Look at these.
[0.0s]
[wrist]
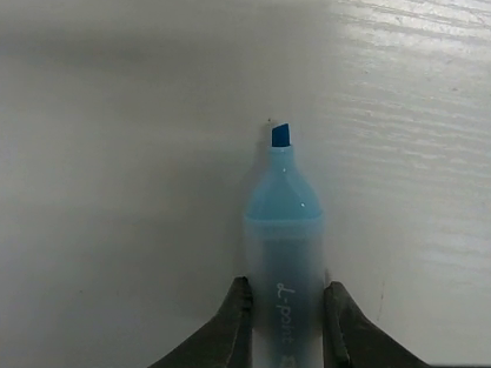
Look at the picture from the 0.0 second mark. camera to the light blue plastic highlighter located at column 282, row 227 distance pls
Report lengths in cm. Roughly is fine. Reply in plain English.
The light blue plastic highlighter located at column 282, row 227 lies at roughly 13 cm from the camera.
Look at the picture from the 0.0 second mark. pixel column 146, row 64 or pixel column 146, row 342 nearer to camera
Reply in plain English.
Weighing pixel column 146, row 64 against pixel column 146, row 342 for camera distance, the nearer is pixel column 146, row 64.
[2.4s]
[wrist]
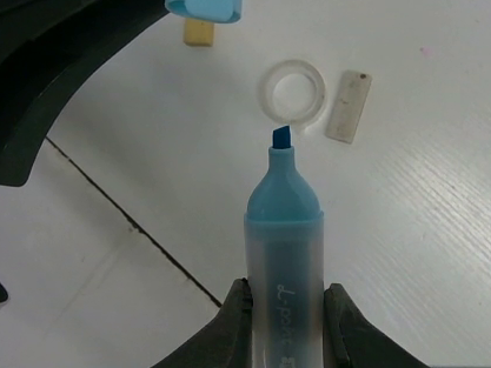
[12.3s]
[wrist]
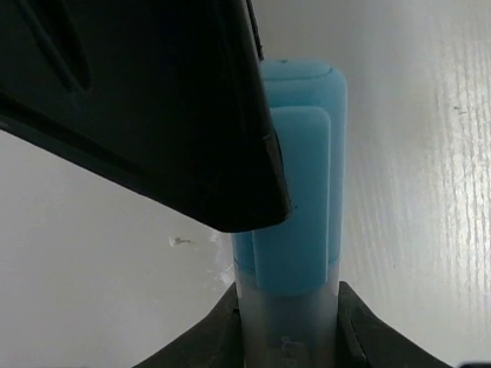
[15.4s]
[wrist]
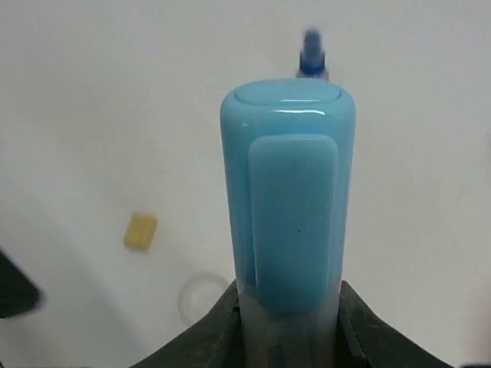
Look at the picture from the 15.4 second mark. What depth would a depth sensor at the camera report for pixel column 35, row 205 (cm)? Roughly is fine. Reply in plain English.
The distance between the camera and pixel column 35, row 205 comes out to 49 cm.
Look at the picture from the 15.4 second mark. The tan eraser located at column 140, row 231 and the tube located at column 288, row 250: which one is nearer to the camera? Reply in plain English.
The tan eraser located at column 140, row 231 and the tube located at column 288, row 250 differ in depth, and the closer of them is the tube.
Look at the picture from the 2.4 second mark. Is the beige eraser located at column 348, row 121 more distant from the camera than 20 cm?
Yes.
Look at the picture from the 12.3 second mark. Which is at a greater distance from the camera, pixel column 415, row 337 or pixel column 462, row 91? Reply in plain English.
Seen from the camera, of pixel column 415, row 337 and pixel column 462, row 91 the further one is pixel column 415, row 337.
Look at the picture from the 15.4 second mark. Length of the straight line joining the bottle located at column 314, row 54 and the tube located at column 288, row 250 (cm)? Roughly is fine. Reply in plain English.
As the crow flies, the bottle located at column 314, row 54 to the tube located at column 288, row 250 is 32 cm.
